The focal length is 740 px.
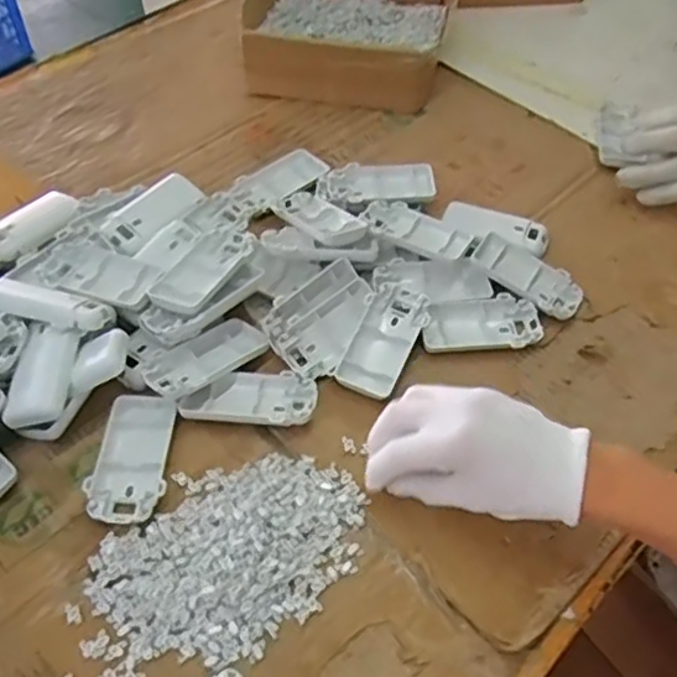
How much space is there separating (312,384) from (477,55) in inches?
18.00

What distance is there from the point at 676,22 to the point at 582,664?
73.3cm

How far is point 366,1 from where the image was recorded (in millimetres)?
843

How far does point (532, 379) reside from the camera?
0.565 metres

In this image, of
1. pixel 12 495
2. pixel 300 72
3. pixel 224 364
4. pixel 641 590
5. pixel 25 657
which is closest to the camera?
pixel 25 657

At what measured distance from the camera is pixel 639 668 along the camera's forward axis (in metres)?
0.765

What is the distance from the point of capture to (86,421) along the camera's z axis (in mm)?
533

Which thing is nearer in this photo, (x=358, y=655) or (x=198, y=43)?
(x=358, y=655)

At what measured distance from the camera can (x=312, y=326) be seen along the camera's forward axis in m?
0.578

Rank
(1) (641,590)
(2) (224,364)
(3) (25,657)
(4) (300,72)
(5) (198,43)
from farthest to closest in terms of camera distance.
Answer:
(5) (198,43)
(4) (300,72)
(1) (641,590)
(2) (224,364)
(3) (25,657)

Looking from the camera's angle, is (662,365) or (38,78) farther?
(38,78)

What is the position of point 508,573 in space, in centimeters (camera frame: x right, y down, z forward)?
(10.8, 15.0, 46.9)

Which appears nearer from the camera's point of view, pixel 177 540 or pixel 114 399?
pixel 177 540

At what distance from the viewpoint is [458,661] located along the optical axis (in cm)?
44.1

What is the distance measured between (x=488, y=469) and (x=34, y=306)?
1.084 ft

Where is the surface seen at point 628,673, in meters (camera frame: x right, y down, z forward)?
(0.315, 0.365, 0.793)

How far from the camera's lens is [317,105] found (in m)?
0.760

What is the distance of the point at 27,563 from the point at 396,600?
0.235 m

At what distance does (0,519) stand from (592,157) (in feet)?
1.938

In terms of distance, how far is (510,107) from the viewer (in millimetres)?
765

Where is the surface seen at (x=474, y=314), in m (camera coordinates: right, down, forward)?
(0.109, -0.019, 0.589)

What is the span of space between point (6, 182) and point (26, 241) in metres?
0.111

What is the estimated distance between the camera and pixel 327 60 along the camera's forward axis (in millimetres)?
734
